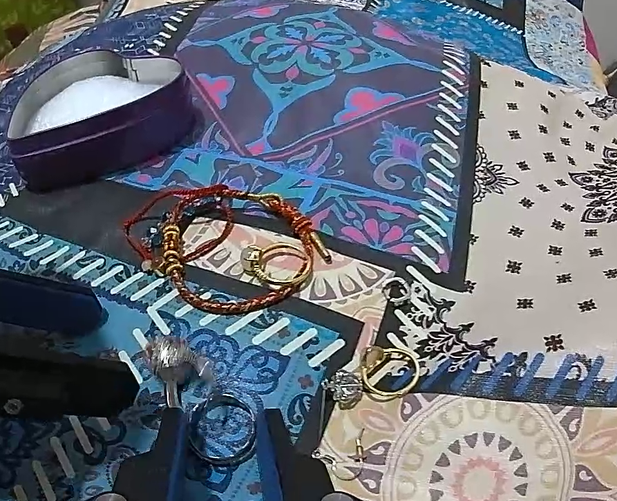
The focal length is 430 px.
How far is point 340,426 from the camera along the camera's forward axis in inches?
4.87

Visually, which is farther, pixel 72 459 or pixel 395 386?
pixel 395 386

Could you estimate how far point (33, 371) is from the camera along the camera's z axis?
86mm

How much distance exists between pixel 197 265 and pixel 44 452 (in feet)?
0.29

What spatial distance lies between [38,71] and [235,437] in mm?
337

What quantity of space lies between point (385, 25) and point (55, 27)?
1.09m

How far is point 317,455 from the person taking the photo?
11.7 cm

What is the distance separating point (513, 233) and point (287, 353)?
0.11 meters

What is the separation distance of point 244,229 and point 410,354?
3.21 inches

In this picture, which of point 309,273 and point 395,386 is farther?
point 309,273

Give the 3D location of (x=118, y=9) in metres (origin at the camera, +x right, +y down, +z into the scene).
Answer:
(-0.248, -0.366, 0.508)

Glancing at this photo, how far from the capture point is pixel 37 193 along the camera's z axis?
0.18 metres

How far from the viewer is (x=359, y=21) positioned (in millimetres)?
279

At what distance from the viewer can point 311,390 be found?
132 mm

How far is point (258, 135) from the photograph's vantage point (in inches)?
8.49

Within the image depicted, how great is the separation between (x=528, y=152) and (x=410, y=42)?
0.11 meters

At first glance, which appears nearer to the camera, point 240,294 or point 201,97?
point 240,294

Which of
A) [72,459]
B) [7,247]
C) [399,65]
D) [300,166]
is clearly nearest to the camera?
[72,459]

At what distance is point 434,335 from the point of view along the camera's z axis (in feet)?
0.48

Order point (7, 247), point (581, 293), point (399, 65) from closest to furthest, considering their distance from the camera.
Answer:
point (581, 293) → point (7, 247) → point (399, 65)

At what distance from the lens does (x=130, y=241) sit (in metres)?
0.17

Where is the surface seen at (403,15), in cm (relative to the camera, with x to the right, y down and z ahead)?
(14.2, -31.8, 50.7)

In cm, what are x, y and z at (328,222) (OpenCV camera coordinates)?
(0.8, -1.2, 17.8)
